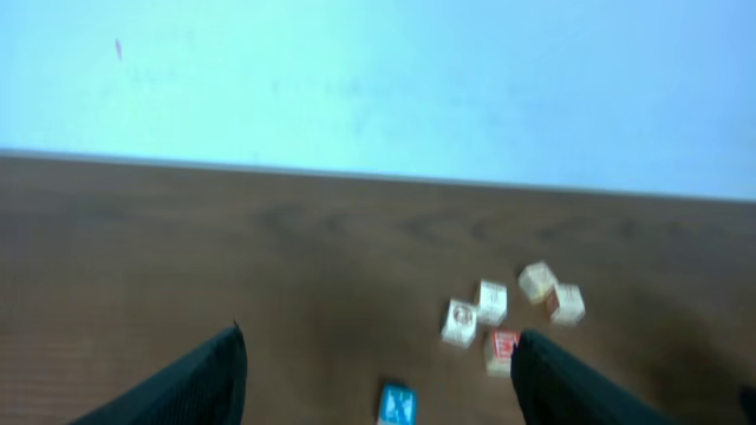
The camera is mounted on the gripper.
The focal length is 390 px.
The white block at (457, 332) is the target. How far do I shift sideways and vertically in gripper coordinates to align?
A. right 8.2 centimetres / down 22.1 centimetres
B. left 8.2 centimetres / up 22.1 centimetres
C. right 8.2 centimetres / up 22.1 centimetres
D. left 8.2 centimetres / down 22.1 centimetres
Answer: A
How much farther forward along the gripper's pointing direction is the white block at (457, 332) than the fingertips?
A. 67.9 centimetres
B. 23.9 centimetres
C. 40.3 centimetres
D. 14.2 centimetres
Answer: B
